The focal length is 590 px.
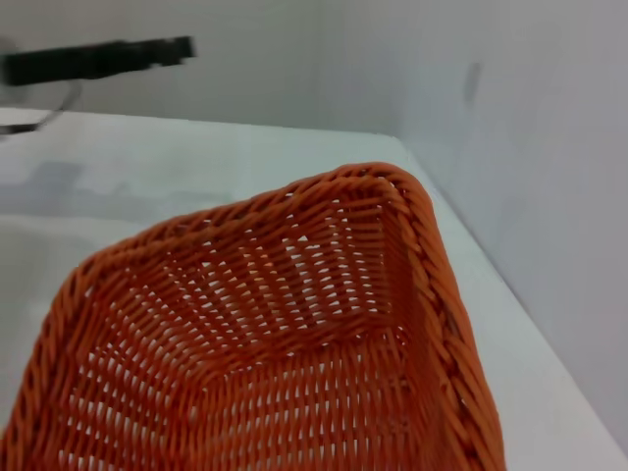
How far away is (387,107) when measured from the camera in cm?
87.6

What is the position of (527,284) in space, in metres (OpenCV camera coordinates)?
(0.183, 0.042, 0.531)

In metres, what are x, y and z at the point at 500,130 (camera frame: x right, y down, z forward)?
(0.169, -0.100, 0.559)

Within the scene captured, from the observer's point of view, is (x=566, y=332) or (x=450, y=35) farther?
(x=450, y=35)

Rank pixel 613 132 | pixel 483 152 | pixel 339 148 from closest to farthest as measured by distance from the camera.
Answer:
1. pixel 613 132
2. pixel 483 152
3. pixel 339 148

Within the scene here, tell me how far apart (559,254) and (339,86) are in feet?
2.005

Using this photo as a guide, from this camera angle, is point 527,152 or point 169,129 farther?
point 169,129

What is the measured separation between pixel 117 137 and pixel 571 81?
53.9cm

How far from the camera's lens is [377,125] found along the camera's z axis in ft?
3.029

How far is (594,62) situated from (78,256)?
44.5cm

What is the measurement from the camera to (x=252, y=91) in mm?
997

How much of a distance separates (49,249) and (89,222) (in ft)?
0.182

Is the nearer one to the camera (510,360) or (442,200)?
(510,360)

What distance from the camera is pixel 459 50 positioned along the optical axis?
0.636m

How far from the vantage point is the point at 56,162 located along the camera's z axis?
2.224 feet

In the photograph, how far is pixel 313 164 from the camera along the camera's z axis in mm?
765

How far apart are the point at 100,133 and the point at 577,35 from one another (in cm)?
56.5

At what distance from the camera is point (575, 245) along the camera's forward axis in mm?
456

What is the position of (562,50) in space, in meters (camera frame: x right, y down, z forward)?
(0.184, -0.142, 0.457)

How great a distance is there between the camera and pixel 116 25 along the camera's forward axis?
904 millimetres

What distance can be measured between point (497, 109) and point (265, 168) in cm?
29.4

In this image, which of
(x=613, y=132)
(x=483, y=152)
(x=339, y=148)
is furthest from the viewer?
(x=339, y=148)

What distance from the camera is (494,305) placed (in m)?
0.548
